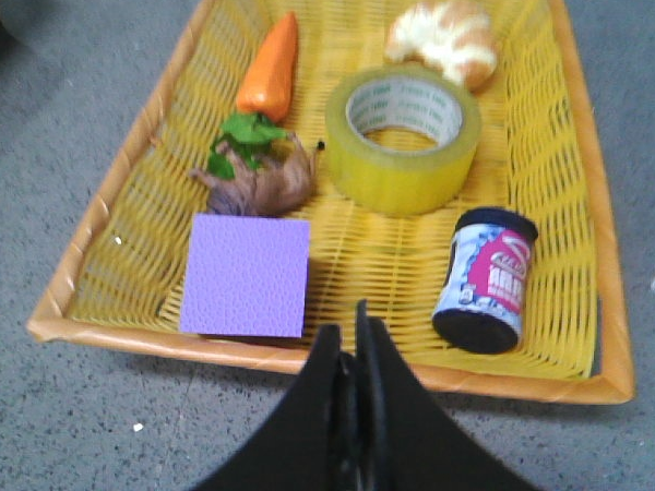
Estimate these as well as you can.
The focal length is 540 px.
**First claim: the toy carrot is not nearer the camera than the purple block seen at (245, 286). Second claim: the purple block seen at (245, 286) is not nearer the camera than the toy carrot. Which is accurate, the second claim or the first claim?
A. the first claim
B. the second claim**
A. the first claim

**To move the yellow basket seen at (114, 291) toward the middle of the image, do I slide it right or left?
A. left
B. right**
B. right

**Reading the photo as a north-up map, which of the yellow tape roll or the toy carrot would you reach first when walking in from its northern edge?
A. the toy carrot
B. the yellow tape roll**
A. the toy carrot

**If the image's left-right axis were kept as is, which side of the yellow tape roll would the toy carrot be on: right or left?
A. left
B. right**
A. left

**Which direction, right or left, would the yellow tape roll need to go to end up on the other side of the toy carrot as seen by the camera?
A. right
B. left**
B. left

